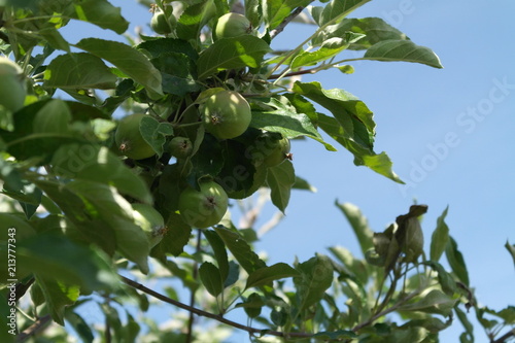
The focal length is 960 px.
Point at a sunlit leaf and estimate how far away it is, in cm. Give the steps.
Position in the image: (403, 53)
Edge pixels: (368, 49), (439, 58)
Span in pixels = sqrt((439 - 368)^2 + (58 - 49)^2) = 72 px
Physical span ≈ 6.0 cm
Depth = focal length * physical span / span in pixels = 960 * 6.0 / 72 = 80.0 cm
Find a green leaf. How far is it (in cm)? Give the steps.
Position in the image: (348, 126)
Edge pixels: (298, 81), (400, 182)
Span in pixels = sqrt((400 - 298)^2 + (182 - 81)^2) = 144 px
Physical span ≈ 11.8 cm
Depth = focal length * physical span / span in pixels = 960 * 11.8 / 144 = 78.7 cm
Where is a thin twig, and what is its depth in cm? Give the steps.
Position in the image: (210, 314)
Edge pixels: (122, 279), (311, 335)
Span in pixels = sqrt((311 - 122)^2 + (335 - 279)^2) = 197 px
Physical span ≈ 17.6 cm
Depth = focal length * physical span / span in pixels = 960 * 17.6 / 197 = 85.8 cm
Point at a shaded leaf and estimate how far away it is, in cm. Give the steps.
Position in the image: (126, 62)
Edge pixels: (83, 38), (162, 89)
Span in pixels = sqrt((162 - 83)^2 + (89 - 38)^2) = 94 px
Physical span ≈ 7.0 cm
Depth = focal length * physical span / span in pixels = 960 * 7.0 / 94 = 71.5 cm
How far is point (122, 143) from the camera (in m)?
0.74
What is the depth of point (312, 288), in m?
0.98
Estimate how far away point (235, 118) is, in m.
0.73
